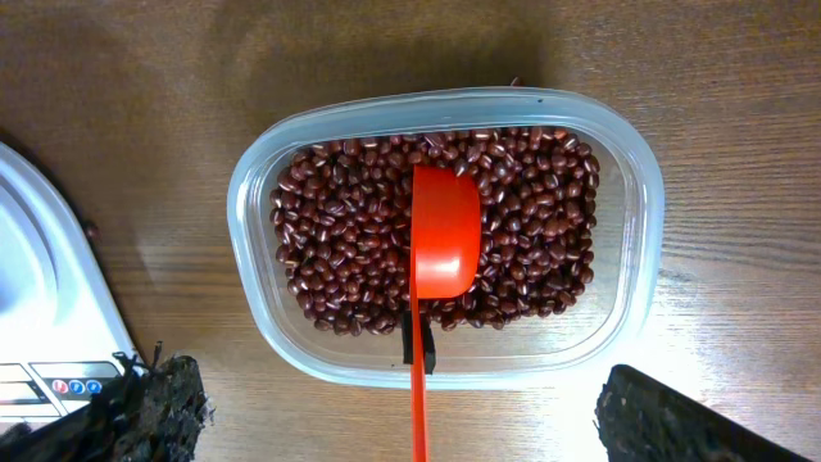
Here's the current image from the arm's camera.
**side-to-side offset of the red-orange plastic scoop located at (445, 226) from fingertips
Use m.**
0.015 metres to the right

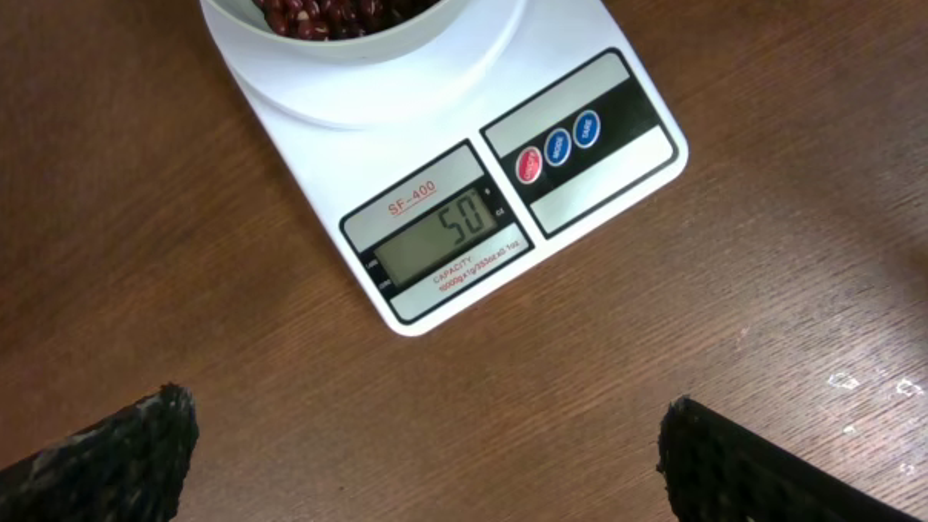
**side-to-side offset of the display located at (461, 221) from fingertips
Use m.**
0.011 metres to the right

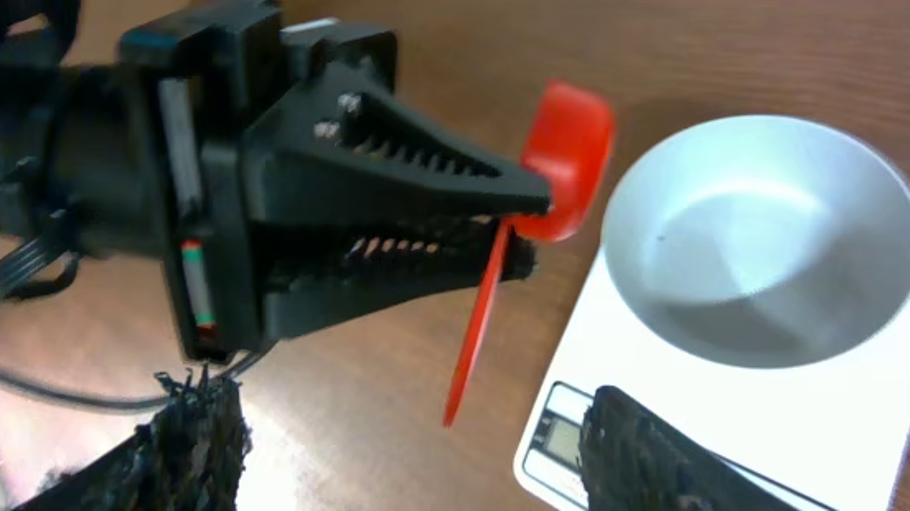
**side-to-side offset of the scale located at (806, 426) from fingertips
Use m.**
0.177 metres to the right

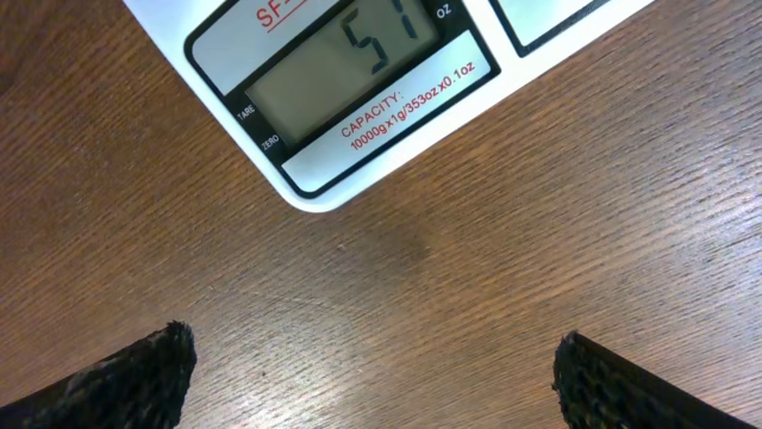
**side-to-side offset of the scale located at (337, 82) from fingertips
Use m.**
0.011 metres to the left

